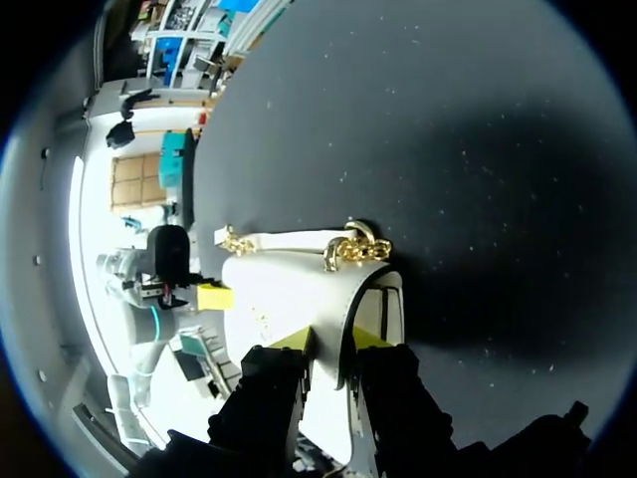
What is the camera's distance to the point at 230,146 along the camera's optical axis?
28.2cm

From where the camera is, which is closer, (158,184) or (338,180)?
(338,180)

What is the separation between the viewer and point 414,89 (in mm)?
82

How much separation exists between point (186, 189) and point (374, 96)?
4.485 ft

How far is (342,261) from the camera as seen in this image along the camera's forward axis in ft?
0.365

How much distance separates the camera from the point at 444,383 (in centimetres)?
8.9

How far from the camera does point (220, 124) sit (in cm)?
33.5

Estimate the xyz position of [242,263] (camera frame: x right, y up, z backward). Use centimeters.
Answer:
(-8.0, -1.5, -18.2)

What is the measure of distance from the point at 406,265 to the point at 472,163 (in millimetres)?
61

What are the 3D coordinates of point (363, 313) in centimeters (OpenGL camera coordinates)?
(1.9, -3.6, -11.1)

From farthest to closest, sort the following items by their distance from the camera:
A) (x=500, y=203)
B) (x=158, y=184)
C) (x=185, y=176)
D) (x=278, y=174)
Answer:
(x=158, y=184) → (x=185, y=176) → (x=278, y=174) → (x=500, y=203)

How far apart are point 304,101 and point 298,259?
0.130 m

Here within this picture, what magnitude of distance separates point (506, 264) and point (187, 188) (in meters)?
1.446

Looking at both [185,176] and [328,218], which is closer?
[328,218]

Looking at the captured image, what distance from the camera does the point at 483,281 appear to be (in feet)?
0.247

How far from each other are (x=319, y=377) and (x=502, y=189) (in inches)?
5.01

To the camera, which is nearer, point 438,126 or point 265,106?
point 438,126

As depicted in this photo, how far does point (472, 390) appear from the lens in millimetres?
75

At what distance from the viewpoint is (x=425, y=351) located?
0.098 m

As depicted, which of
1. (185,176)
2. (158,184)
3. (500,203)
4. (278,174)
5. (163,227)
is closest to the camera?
(500,203)

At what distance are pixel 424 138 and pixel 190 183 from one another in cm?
141.5

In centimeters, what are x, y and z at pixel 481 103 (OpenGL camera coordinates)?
(6.9, 6.6, -6.0)

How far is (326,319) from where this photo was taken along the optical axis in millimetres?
97
